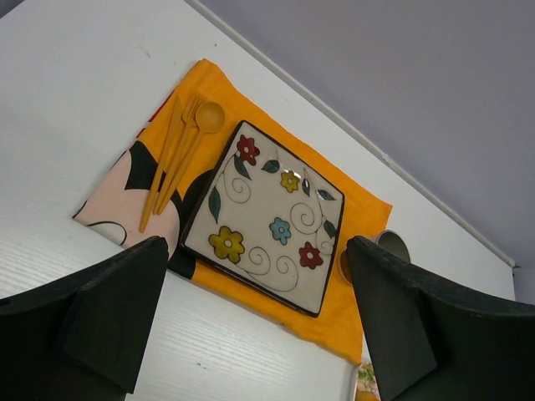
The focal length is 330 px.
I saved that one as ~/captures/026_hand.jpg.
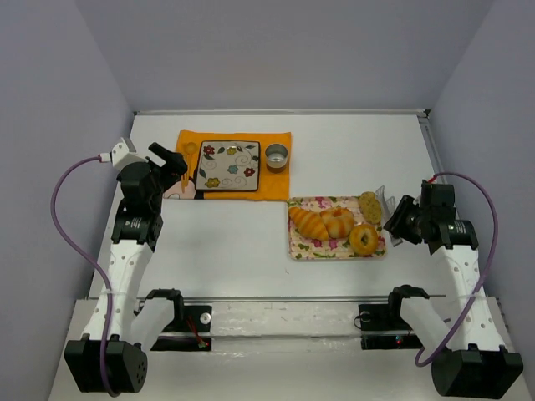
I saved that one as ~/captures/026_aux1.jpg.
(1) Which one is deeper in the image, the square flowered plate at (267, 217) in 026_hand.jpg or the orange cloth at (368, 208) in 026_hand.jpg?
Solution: The orange cloth
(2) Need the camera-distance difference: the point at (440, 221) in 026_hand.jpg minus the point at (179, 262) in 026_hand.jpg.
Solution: Approx. 360 mm
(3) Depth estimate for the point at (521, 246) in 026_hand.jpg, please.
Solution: Approx. 824 mm
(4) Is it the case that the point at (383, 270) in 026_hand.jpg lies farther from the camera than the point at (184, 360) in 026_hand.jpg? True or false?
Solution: False
